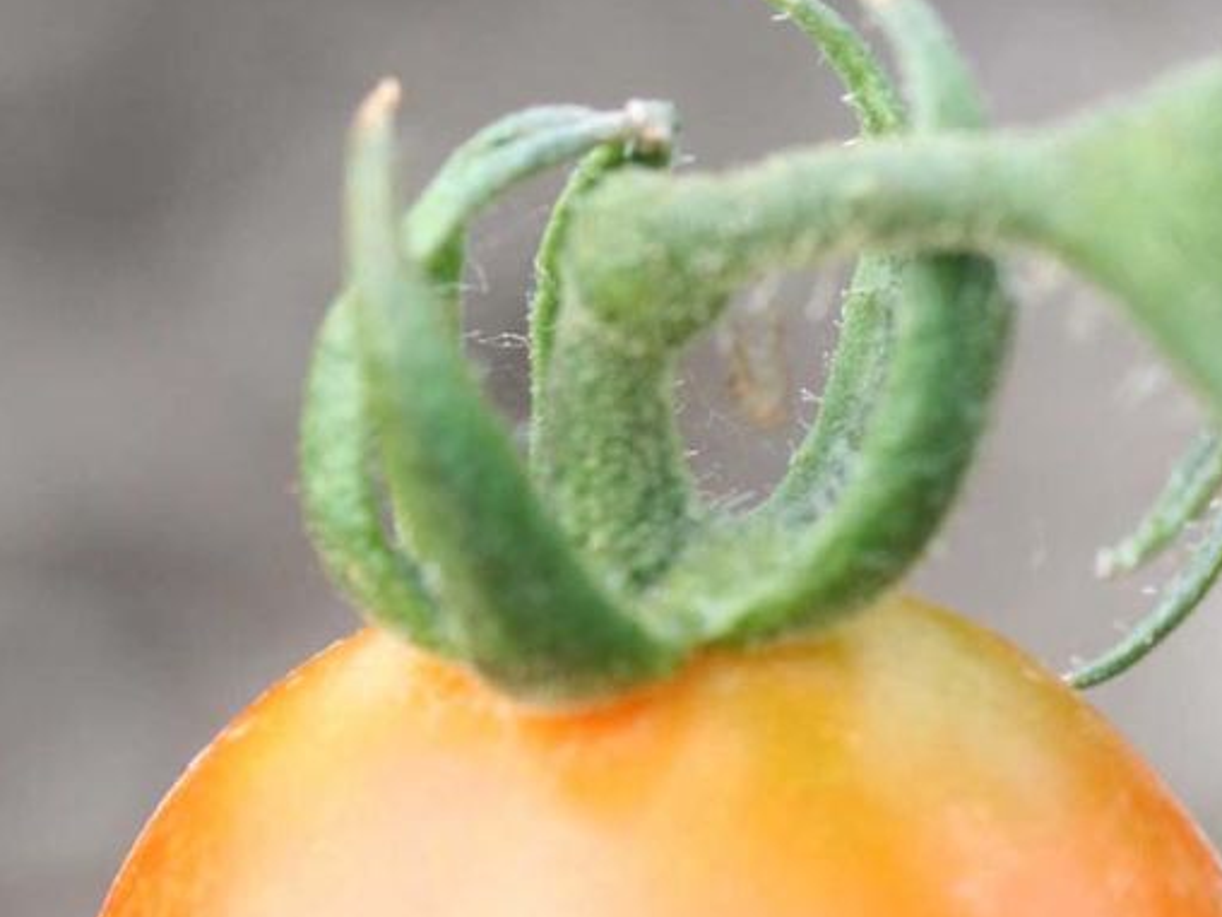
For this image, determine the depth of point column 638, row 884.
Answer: Approx. 14.1 cm.
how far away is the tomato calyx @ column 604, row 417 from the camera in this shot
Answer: Approx. 14.8 cm.
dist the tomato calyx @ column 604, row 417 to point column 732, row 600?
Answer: Approx. 0.7 cm.
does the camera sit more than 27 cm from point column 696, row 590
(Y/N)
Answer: N.
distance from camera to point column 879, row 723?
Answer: Approx. 14.5 cm.
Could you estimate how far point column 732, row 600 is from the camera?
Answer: Approx. 14.6 cm.
